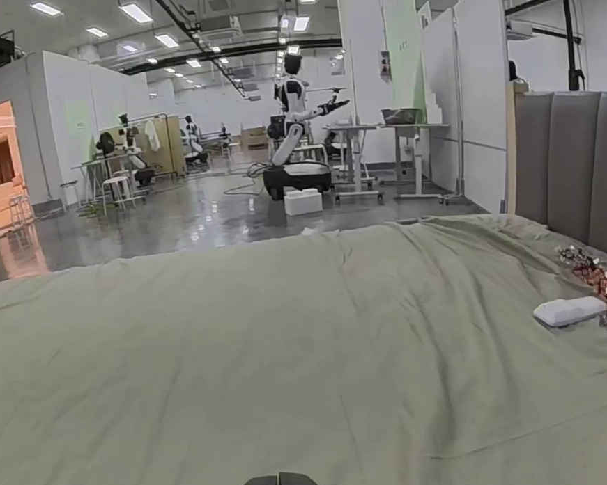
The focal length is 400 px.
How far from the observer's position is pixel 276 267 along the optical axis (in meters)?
0.805

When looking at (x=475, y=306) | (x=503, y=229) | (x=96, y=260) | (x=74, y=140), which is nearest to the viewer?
(x=475, y=306)

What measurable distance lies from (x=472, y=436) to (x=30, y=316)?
81.7cm

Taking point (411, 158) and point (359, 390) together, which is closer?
point (359, 390)

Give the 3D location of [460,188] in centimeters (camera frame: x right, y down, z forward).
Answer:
(140.7, -51.9, 339.5)

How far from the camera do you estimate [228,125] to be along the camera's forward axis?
6972 mm

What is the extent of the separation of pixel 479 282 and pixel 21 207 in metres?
6.992

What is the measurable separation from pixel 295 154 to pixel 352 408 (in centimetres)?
420.3

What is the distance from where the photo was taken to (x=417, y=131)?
367.2 cm

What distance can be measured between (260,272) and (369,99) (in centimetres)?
527.8

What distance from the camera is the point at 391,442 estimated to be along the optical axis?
32.8 centimetres

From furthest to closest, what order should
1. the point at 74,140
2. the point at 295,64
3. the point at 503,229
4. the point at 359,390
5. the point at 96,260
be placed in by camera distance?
the point at 74,140, the point at 295,64, the point at 96,260, the point at 503,229, the point at 359,390

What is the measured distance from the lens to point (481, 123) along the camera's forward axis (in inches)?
109.96

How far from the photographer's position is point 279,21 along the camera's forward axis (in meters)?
6.822

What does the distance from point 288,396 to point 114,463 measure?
19.9 cm

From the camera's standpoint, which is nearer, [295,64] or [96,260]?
[96,260]

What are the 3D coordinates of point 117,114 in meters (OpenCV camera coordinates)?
(-3.356, -2.465, 6.614)

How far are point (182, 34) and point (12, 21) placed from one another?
10.629 ft

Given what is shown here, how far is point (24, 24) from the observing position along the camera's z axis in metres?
5.432

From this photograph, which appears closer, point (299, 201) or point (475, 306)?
point (475, 306)

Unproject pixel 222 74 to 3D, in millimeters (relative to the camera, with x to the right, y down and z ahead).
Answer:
(-1422, -3098, 6802)

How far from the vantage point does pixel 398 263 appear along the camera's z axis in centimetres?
76.1

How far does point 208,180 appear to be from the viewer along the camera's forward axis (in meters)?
6.080
